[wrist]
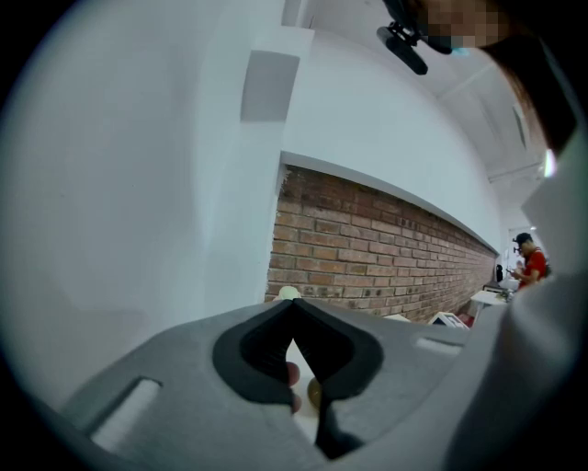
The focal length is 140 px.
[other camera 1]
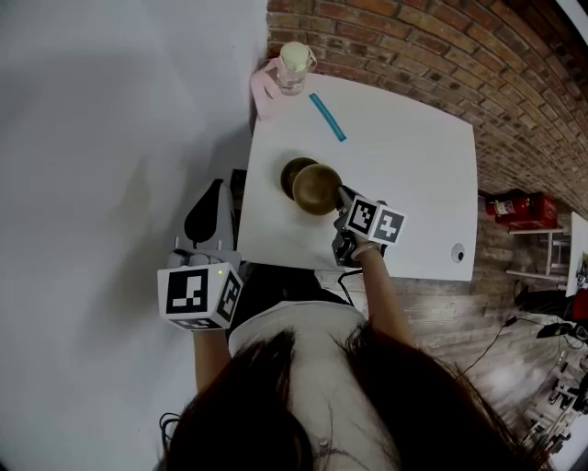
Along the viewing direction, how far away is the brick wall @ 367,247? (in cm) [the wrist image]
62.6 centimetres
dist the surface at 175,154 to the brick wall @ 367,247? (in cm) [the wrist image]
75.8 centimetres
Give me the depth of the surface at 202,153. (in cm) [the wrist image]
25.0 centimetres
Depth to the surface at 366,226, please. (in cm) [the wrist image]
63.1 centimetres
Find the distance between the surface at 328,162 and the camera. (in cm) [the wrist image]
45.3 centimetres
